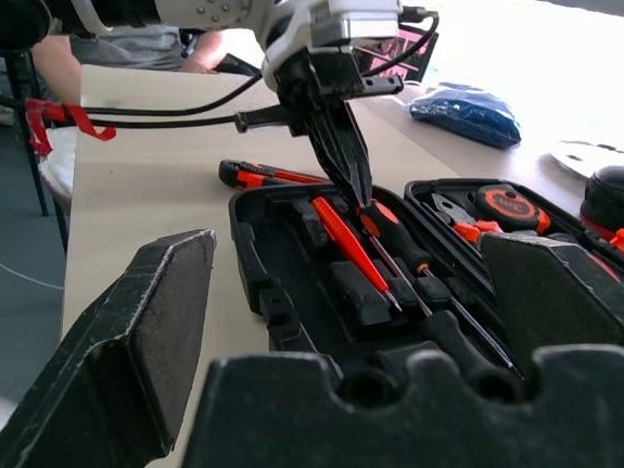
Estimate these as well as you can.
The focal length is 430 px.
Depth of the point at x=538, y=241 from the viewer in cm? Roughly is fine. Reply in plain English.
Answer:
Looks like 8 centimetres.
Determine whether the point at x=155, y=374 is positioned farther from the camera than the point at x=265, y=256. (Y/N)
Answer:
N
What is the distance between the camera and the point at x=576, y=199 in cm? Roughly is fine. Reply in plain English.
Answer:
Close to 49 centimetres.
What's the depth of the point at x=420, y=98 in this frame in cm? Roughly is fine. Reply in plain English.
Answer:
63 centimetres, roughly.
